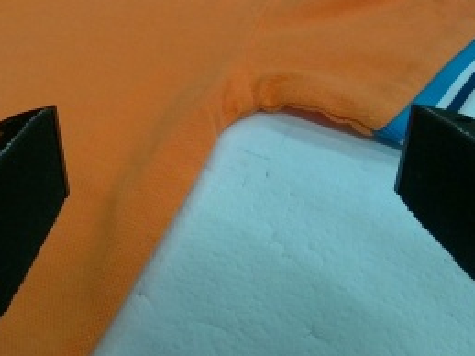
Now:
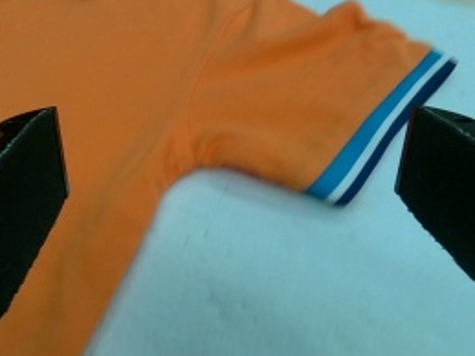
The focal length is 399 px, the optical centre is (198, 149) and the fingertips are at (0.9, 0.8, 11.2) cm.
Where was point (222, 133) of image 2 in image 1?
[285, 74]
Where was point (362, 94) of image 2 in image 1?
[437, 43]
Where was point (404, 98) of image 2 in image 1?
out of view
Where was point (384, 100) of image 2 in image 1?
[463, 49]
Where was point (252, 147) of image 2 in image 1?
[317, 90]
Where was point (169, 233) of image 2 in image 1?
[227, 171]
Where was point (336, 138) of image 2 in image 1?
[411, 83]
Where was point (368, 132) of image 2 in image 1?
[447, 78]
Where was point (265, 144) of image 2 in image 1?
[332, 85]
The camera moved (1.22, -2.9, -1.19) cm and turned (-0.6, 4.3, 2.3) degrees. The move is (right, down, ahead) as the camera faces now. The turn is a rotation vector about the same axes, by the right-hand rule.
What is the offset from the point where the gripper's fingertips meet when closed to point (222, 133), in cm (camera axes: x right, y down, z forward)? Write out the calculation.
Same point in image 1: (285, 74)
Lens distortion: small
With the camera's turn undone = (285, 74) rotated by (0.6, -4.3, -2.3) degrees = (251, 68)
Disparity in y = 68 - 133 = -65 px
Pixels from centre = 68 - 149 = -81 px
Depth = (focal length * move down - pixels from centre * move ahead) / disparity = (399 * (-2.9) - (-81) * (-1.19)) / (-65) = (-1157.1 - 96.39) / (-65) = -1253.49 / (-65) = 19.3 cm
Right of the camera = (x - centre x) * depth / focal length = (222 - 198) * 19.3 / 399 = 1.2 cm
Down from the camera = (y - centre y) * depth / focal length = (133 - 149) * 19.3 / 399 = -0.8 cm
From the fingertips = (right, down, depth) - fingertips = (1.2, -0.8, 19.3) - (0.9, 0.8, 11.2) = (0.3, -1.6, 8.1) cm
Between the fingers? no
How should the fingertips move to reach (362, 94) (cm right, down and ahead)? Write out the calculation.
Same point in image 1: (437, 43)
Lens distortion: small
With the camera's turn undone = (437, 43) rotated by (0.6, -4.3, -2.3) degrees = (394, 34)
Disparity in y = 34 - 94 = -60 px
Pixels from centre = 34 - 149 = -115 px
Depth = (focal length * move down - pixels from centre * move ahead) / disparity = (399 * (-2.9) - (-115) * (-1.19)) / (-60) = (-1157.1 - 136.85) / (-60) = -1293.95 / (-60) = 21.6 cm
Right of the camera = (x - centre x) * depth / focal length = (362 - 198) * 21.6 / 399 = 8.9 cm
Down from the camera = (y - centre y) * depth / focal length = (94 - 149) * 21.6 / 399 = -3.0 cm
From the fingertips = (right, down, depth) - fingertips = (8.9, -3.0, 21.6) - (0.9, 0.8, 11.2) = (8.0, -3.8, 10.4) cm
Between the fingers? no
